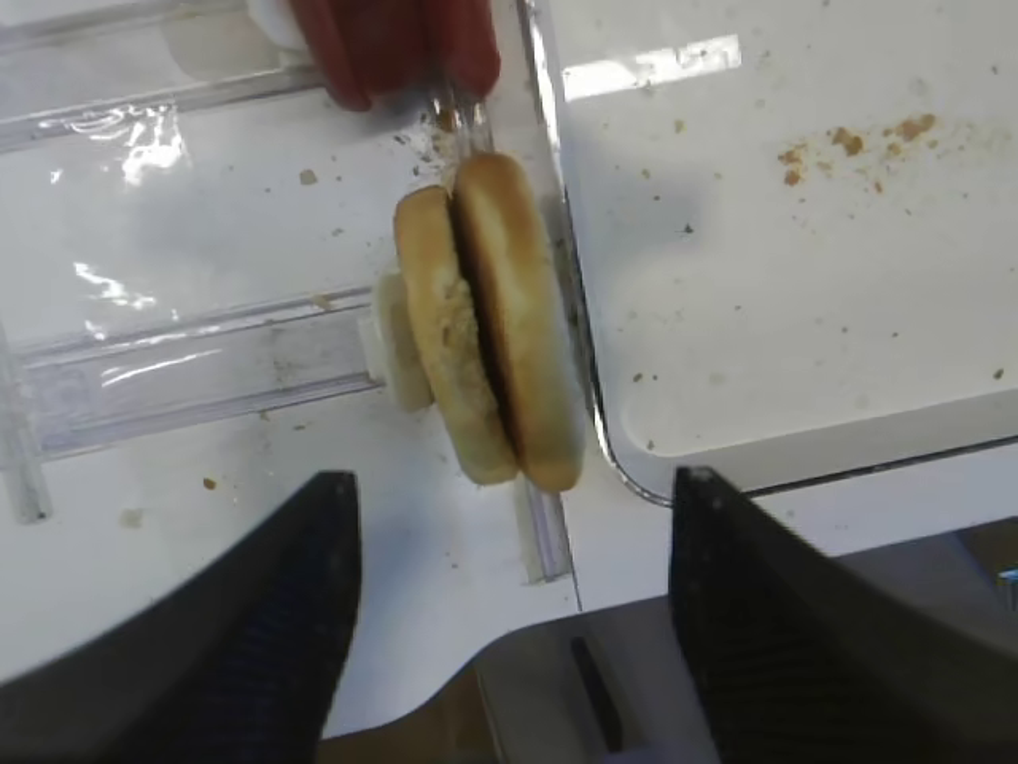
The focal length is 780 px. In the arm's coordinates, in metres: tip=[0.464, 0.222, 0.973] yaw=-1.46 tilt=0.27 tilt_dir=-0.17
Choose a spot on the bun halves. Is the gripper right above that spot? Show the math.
Bun halves: pixel (489, 319)
Where the gripper would land: (490, 430)
Offset right in the image ≈ 0.000 m
Offset up in the image ≈ 0.027 m
Image right, in the arm's axes = (cos(yaw), sin(yaw)) = (cos(-1.46), sin(-1.46)) = (0.111, -0.994)
Image up, in the arm's axes = (-sin(yaw), cos(yaw)) = (0.994, 0.111)
Move = offset right × image right + offset up × image up = 0.000 × (0.111, -0.994) + 0.027 × (0.994, 0.111) = (0.027, 0.003) m
Target = tip + move = (0.464, 0.222) + (0.027, 0.003) = (0.491, 0.225) m
Length of the move = √(0.027² + 0.003²) = 0.027 m
Lined up (within 0.02 m)? 0.027 ≥ 0.02, so no
